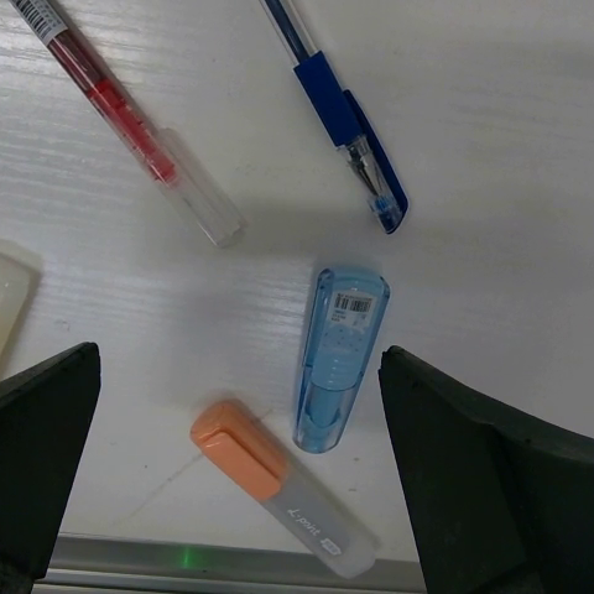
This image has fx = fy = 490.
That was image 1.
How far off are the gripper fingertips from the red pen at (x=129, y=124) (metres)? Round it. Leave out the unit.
0.08
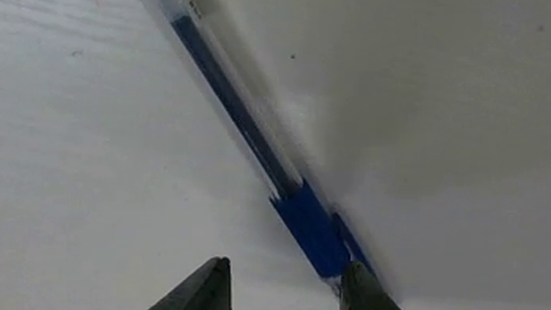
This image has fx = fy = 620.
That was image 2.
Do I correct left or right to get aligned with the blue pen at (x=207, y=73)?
left
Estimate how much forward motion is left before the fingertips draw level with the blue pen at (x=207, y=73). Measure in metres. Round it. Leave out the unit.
0.02
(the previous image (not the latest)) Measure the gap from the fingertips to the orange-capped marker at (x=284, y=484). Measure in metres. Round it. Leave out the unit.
0.09
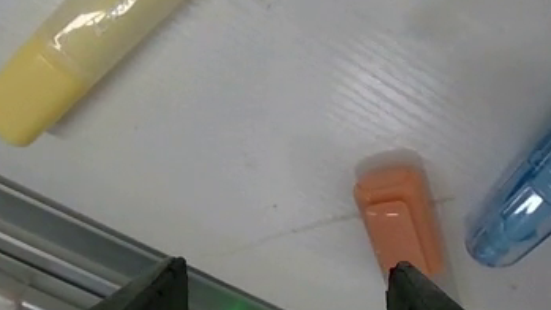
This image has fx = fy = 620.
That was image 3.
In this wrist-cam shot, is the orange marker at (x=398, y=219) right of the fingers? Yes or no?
yes
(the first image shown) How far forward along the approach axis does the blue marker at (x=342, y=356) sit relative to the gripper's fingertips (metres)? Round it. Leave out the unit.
0.02
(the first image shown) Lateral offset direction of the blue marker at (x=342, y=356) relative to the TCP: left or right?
right
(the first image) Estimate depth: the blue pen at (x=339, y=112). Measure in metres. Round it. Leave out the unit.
0.16
